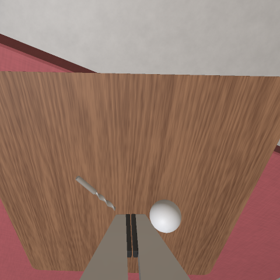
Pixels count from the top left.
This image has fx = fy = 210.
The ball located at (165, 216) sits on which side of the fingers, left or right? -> right
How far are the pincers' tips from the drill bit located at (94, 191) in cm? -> ~16.9 cm
